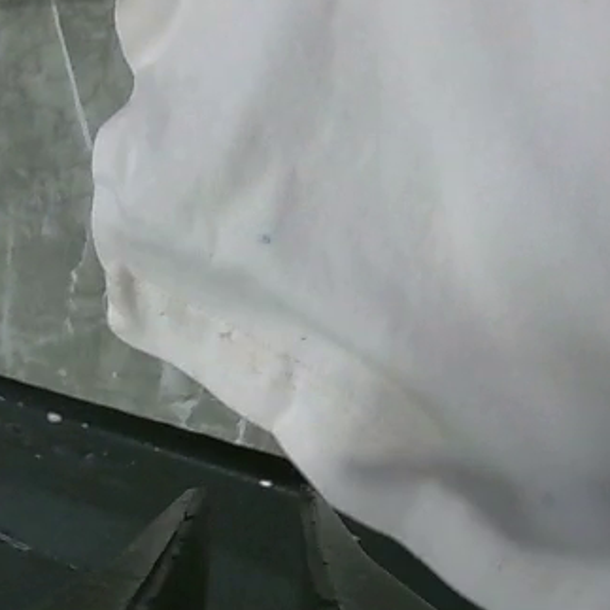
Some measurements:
lateral move to align with the cloth at (508, 238) - 4.6 centimeters to the right
tool tip to the cloth at (508, 238) along axis - 2.8 centimeters
